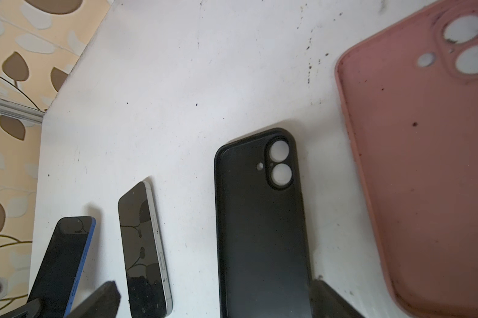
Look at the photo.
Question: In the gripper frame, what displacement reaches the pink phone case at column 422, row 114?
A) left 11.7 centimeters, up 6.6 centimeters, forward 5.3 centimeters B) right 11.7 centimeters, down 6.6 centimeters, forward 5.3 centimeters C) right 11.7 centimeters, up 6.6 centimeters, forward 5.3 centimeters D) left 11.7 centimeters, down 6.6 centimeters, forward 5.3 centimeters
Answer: C)

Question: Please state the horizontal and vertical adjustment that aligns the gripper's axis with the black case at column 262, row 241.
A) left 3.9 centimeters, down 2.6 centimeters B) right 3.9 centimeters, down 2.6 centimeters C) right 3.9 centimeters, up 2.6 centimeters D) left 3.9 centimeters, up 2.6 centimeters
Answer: B)

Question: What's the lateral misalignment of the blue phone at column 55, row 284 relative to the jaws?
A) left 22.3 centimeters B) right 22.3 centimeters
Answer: A)

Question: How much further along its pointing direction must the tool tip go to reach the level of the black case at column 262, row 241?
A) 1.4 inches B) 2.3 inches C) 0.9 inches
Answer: B)

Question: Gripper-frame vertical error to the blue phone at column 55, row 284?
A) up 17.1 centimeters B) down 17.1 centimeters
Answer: B)

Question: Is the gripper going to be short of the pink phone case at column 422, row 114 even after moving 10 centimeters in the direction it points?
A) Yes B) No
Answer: B)

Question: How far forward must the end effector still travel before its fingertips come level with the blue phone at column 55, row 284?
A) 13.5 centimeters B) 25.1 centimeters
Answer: A)

